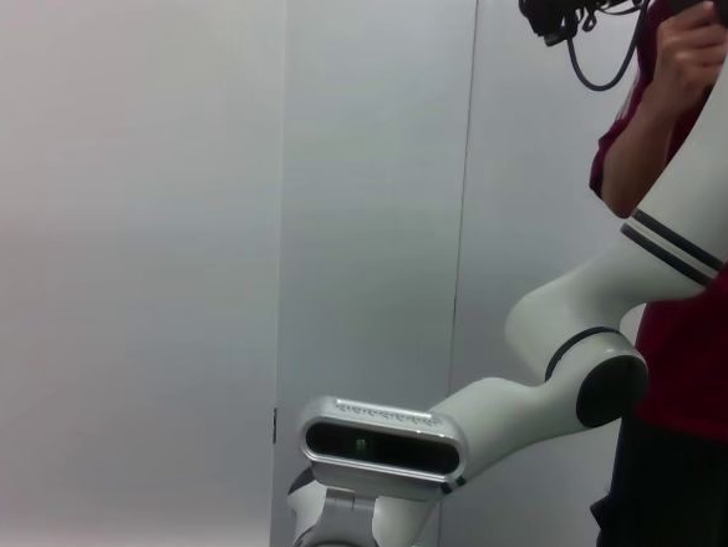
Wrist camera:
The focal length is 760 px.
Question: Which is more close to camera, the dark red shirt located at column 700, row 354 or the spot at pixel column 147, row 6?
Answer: That would be the spot at pixel column 147, row 6.

